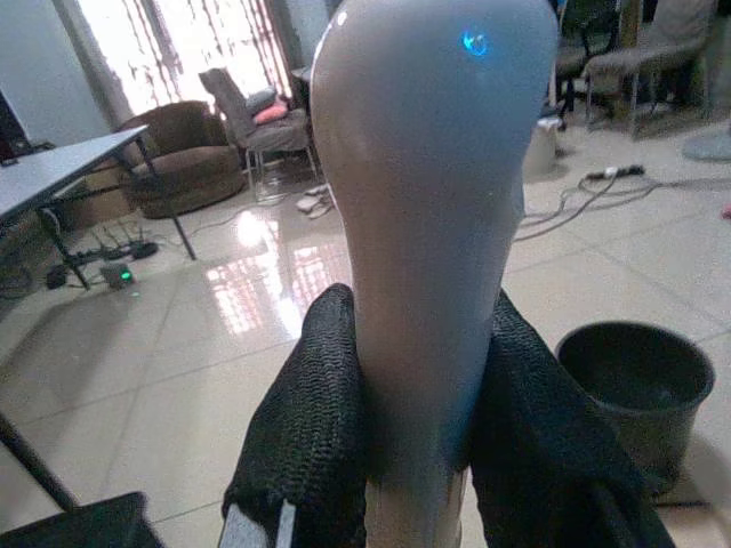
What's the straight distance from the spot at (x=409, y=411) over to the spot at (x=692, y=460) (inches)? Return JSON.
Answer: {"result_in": 42.4}
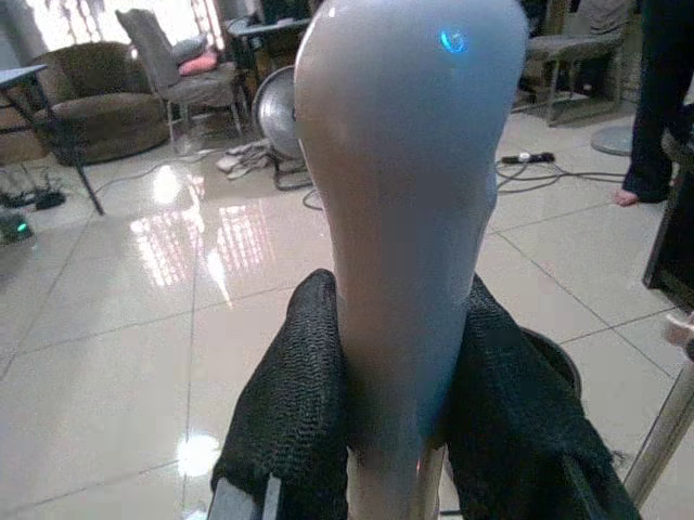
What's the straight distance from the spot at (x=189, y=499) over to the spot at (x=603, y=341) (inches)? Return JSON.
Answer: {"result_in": 39.6}
